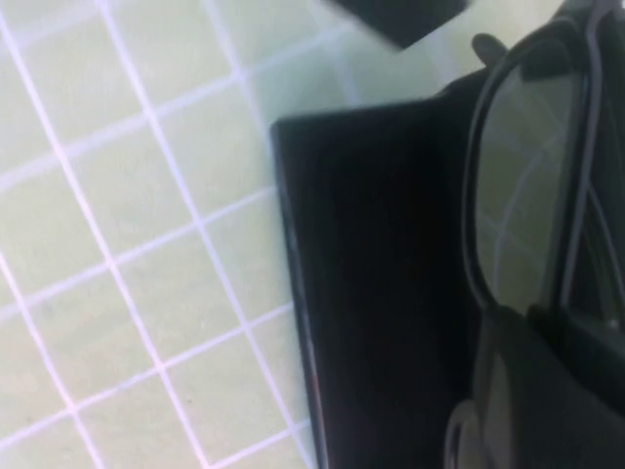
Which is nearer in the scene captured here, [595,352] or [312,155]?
[595,352]

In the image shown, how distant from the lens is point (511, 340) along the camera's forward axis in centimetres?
10.4

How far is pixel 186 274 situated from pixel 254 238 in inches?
1.26

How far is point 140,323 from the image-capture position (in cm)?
24.7

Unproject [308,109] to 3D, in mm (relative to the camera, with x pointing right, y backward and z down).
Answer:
(-1, -248, -58)

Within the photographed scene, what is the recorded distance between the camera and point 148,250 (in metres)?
0.25

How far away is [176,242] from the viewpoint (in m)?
0.25

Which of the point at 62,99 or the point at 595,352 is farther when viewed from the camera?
the point at 62,99

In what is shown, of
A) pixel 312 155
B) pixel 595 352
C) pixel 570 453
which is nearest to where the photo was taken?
pixel 570 453

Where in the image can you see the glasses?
(532,194)

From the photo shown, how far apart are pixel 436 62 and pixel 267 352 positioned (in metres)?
0.14

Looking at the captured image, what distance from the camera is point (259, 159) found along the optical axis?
0.812 feet

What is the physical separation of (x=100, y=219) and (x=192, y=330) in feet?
0.20

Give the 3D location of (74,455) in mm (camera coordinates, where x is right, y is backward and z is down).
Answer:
(-98, -247, 86)

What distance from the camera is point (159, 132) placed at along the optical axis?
245mm

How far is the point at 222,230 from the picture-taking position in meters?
0.25

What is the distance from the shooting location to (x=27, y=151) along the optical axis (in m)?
0.24

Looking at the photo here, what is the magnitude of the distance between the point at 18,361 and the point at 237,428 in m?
0.09
